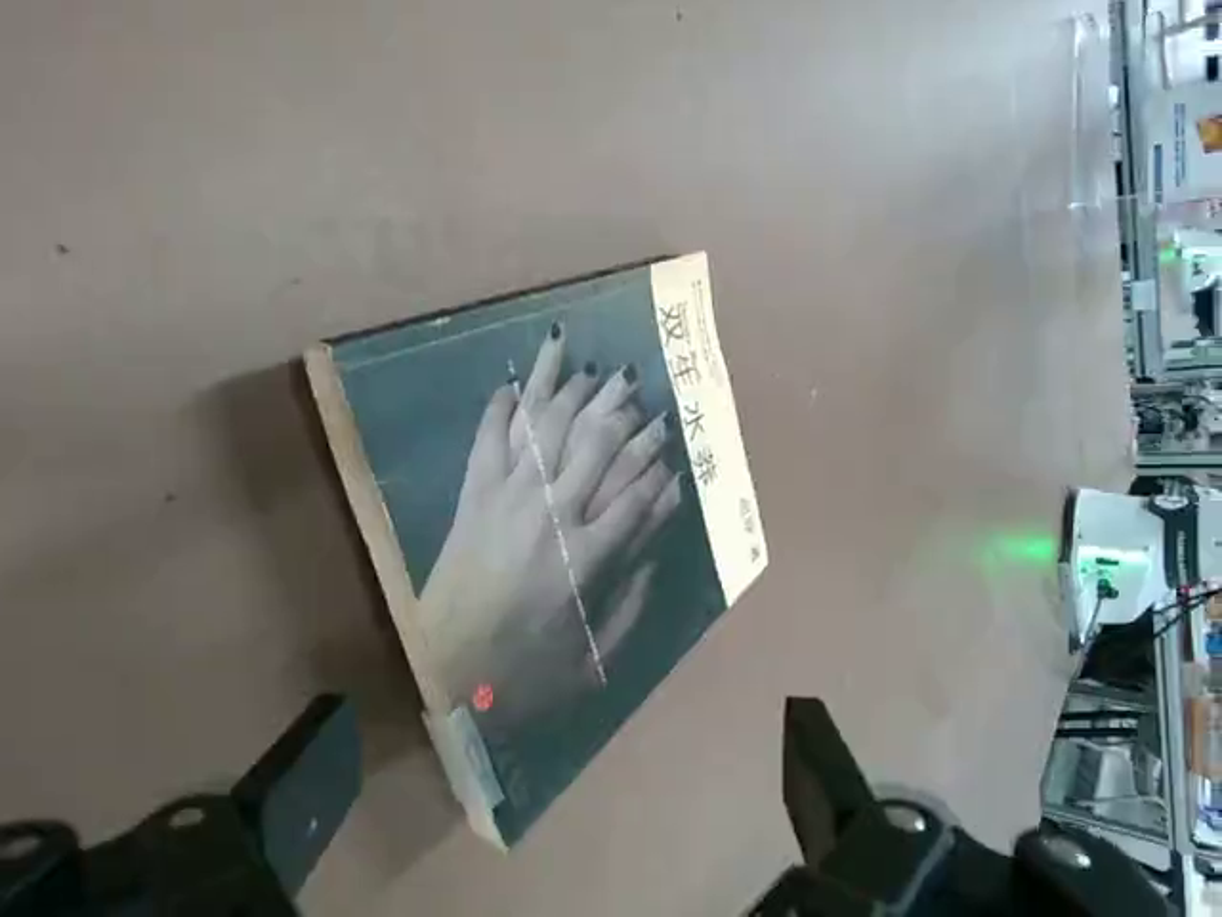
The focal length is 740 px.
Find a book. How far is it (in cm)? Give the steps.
Position in the image: (541, 457)
Opposite edges: (502, 298), (611, 734)
Span in the image = √((611 - 502)² + (734 - 298)²) = 449 px
Real span ≈ 16.1 cm
Depth = focal length · real span / span in the image = 740 · 16.1 / 449 = 26.5 cm
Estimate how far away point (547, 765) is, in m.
0.247
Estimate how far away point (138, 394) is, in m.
0.187
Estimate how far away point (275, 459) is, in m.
0.214
